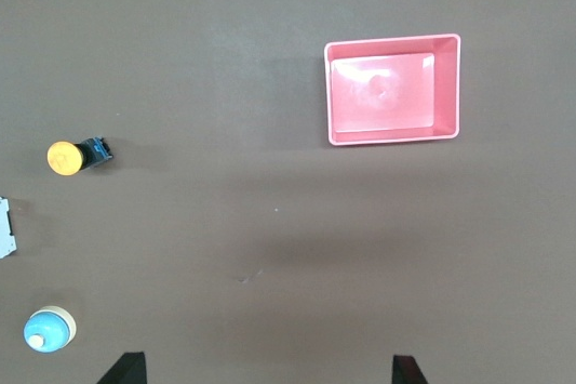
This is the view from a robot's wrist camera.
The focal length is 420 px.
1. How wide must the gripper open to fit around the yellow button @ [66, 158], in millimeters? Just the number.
41
